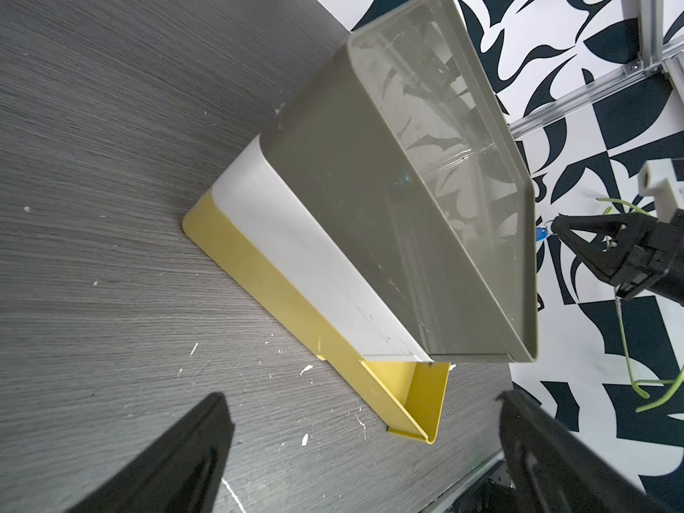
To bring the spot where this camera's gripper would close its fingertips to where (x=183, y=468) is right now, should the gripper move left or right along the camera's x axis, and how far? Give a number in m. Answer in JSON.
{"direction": "left", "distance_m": 0.047}

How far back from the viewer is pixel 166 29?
0.28 meters

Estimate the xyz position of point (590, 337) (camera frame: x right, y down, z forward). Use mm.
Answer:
(576, 176, 632)

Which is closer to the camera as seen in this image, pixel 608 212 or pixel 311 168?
pixel 311 168

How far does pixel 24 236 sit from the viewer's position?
0.639 feet

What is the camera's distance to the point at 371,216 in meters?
0.15

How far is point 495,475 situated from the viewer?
48.4cm

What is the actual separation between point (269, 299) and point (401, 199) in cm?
17.7

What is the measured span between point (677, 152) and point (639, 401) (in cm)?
50.1

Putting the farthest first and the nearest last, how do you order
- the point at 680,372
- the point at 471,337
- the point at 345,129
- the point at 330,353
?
1. the point at 680,372
2. the point at 330,353
3. the point at 471,337
4. the point at 345,129

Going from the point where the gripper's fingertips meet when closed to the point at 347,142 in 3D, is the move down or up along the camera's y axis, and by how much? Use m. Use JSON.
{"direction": "up", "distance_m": 0.094}

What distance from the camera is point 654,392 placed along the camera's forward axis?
546mm

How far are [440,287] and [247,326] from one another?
0.629ft

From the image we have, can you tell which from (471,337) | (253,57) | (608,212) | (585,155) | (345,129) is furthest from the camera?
(585,155)

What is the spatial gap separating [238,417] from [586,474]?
0.843ft

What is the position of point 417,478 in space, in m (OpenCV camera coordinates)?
(0.104, 0.280, 0.390)

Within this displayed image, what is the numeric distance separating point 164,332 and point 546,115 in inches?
37.99

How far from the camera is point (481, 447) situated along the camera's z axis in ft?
1.68

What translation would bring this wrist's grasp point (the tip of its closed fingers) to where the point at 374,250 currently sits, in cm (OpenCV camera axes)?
(1.3, -5.1, 6.7)

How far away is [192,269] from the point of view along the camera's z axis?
25.6 cm

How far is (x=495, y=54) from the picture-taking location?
1.976 feet

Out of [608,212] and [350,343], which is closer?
[350,343]

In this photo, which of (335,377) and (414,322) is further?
(335,377)

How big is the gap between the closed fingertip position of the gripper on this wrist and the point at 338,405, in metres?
0.26

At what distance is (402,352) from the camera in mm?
227

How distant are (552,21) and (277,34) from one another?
55.9 cm

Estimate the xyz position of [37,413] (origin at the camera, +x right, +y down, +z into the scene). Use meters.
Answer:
(-0.179, 0.086, 0.185)
